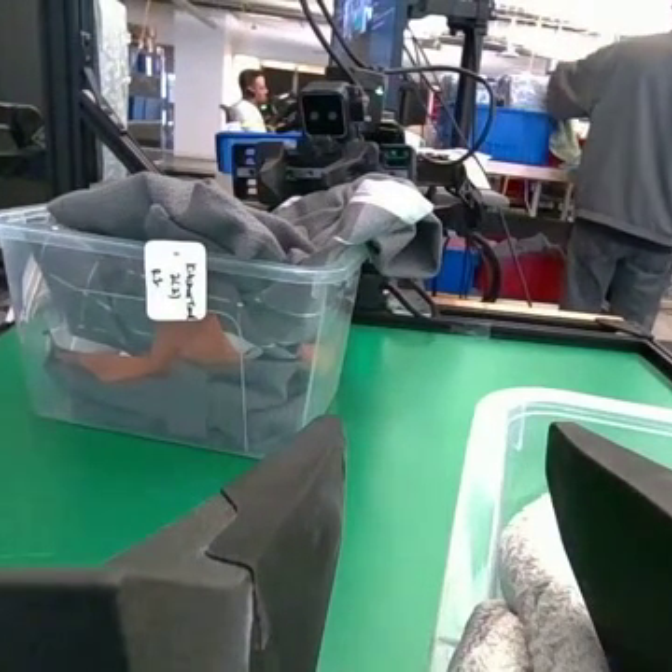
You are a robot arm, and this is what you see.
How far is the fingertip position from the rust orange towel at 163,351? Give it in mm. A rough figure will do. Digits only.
349
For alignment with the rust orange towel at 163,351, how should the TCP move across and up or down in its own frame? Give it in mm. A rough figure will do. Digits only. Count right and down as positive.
-163, 100
